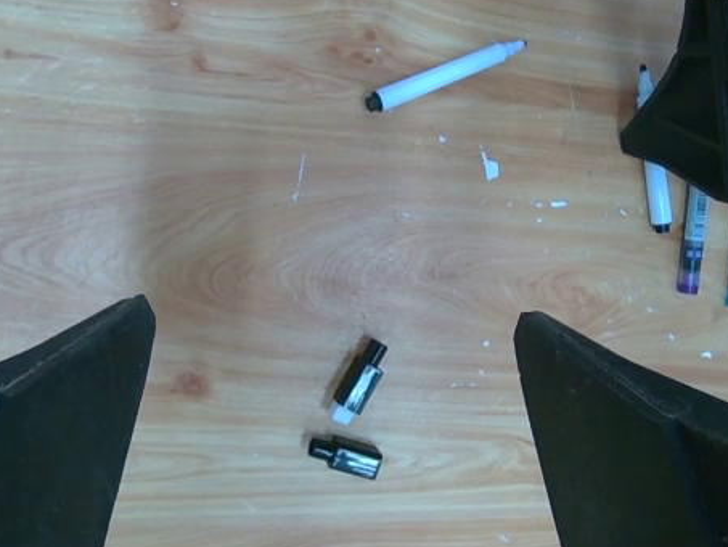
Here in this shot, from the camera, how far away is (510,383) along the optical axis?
0.322 m

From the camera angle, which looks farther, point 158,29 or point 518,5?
point 518,5

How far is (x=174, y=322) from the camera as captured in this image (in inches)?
10.78

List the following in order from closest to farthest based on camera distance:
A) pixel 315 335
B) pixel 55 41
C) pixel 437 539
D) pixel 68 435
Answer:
pixel 68 435, pixel 55 41, pixel 315 335, pixel 437 539

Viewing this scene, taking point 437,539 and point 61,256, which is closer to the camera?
point 61,256

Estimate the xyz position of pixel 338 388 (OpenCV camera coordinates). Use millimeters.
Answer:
(-12, 53, 297)

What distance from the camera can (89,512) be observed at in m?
0.115

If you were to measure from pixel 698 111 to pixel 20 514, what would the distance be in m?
0.277

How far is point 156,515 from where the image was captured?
28.1 centimetres

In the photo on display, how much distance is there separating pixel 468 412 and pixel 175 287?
0.155 meters

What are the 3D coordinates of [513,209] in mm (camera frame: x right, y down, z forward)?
(73, -32, 312)

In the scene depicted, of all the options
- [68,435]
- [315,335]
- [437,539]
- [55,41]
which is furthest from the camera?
[437,539]

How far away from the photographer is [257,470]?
29.2 centimetres

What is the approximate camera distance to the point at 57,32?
9.73 inches

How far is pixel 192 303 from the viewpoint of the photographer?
0.275 meters

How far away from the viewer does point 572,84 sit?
1.028ft

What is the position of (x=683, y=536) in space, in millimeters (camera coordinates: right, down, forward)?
(39, 32, 80)

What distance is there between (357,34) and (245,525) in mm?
231

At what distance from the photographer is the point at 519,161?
0.310 meters

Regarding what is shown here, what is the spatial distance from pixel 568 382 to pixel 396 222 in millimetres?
185

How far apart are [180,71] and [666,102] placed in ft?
0.695

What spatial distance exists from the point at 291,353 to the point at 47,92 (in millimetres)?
153

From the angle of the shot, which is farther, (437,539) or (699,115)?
(437,539)
